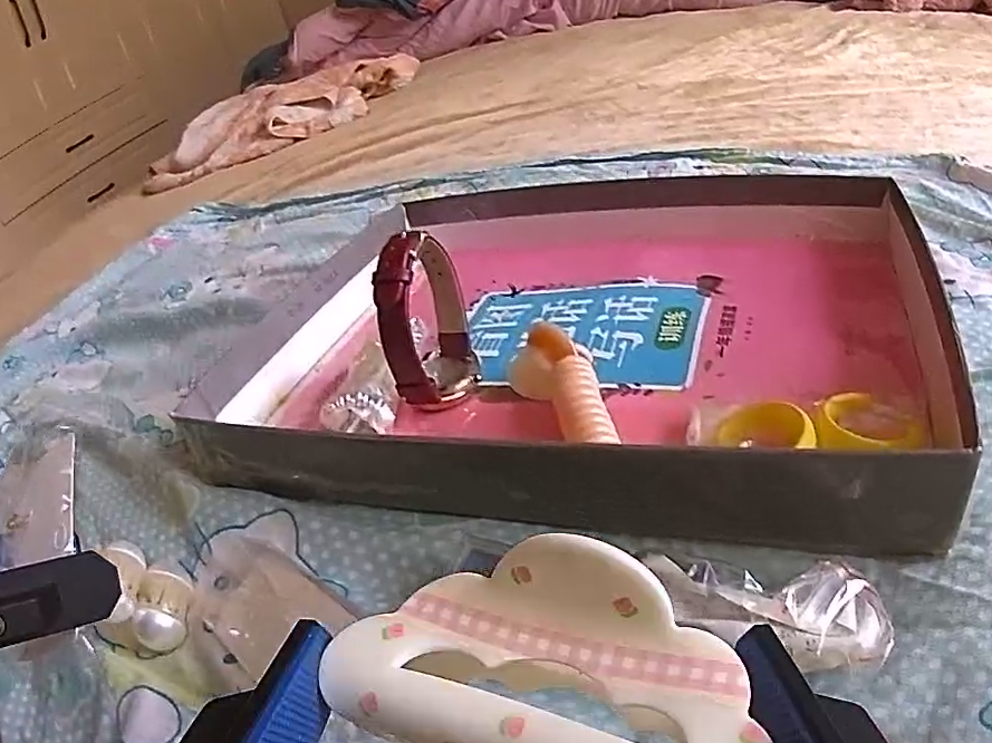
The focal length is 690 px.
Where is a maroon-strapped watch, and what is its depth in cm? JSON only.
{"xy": [437, 380], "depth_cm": 28.5}
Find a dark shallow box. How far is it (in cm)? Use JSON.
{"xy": [834, 501], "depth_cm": 17.9}
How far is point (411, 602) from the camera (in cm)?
11.6
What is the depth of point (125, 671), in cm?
22.8
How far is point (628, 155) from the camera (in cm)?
48.2
